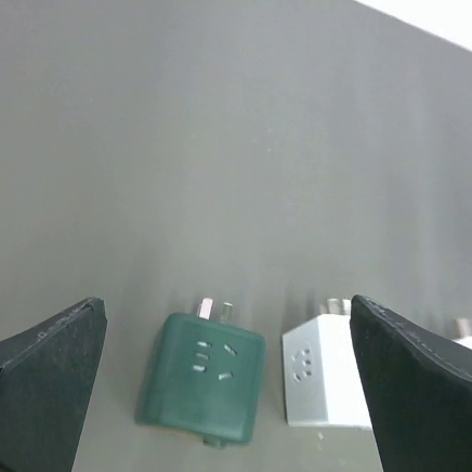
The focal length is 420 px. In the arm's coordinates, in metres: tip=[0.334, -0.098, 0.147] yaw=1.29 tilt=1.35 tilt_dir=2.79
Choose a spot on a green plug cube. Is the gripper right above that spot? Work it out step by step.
Green plug cube: pixel (201, 387)
Going straight down, the gripper lands at: (179, 356)
Gap right in the image ~ 0.012 m
Gap up in the image ~ -0.014 m
Image right, in the arm's axes = (cos(yaw), sin(yaw)) = (cos(1.29), sin(1.29)) = (0.277, 0.961)
Image up, in the arm's axes = (-sin(yaw), cos(yaw)) = (-0.961, 0.277)
Move = gap right * image right + gap up * image up = 0.012 * (0.277, 0.961) + (-0.014) * (-0.961, 0.277) = (0.017, 0.008) m
Target = tip + move = (0.334, -0.098) + (0.017, 0.008) = (0.351, -0.090) m
Length of the move = sqrt(0.017**2 + 0.008**2) = 0.019 m
Lined up (within 0.02 m)? 0.019 < 0.02, so yes
